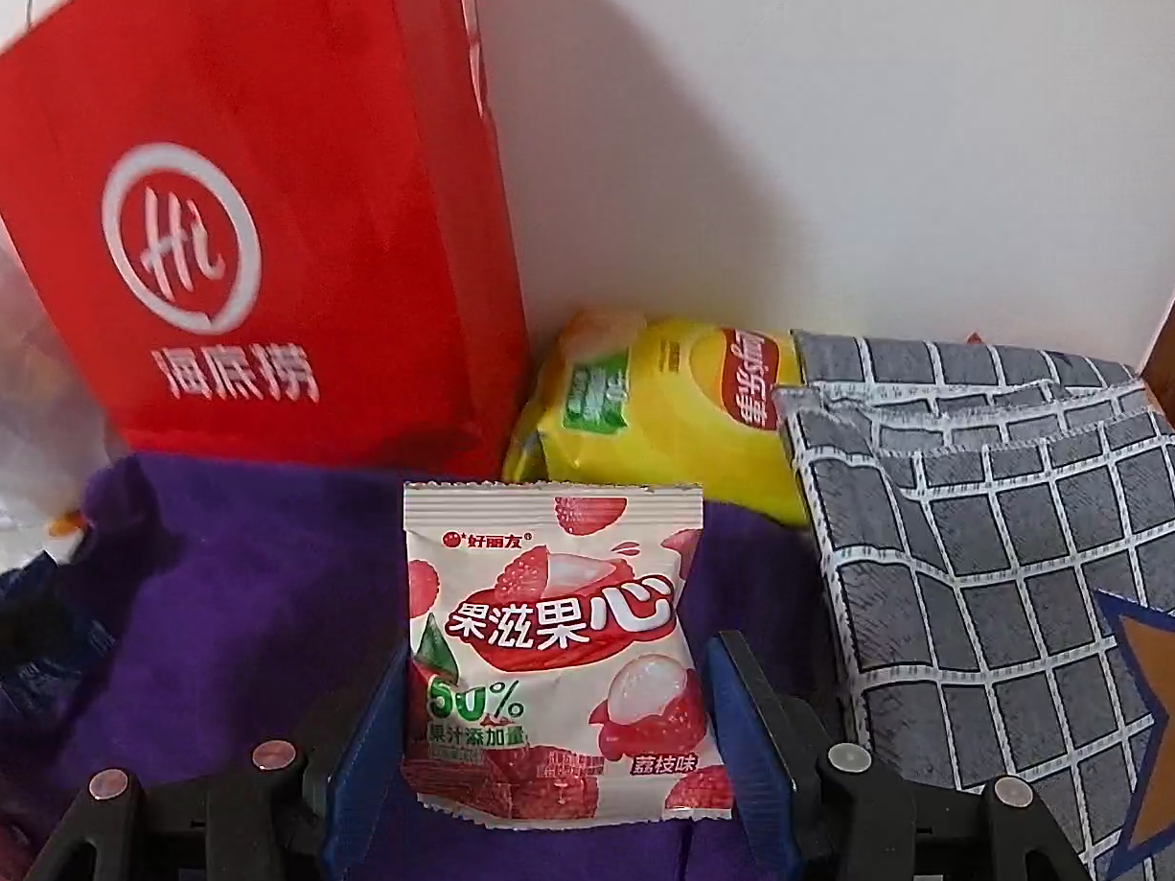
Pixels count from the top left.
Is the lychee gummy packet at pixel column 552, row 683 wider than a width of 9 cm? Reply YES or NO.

NO

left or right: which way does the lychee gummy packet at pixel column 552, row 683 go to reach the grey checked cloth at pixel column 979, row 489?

right

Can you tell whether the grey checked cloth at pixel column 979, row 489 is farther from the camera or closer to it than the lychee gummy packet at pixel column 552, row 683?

farther

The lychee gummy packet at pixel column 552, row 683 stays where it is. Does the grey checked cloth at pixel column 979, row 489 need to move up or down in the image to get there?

down

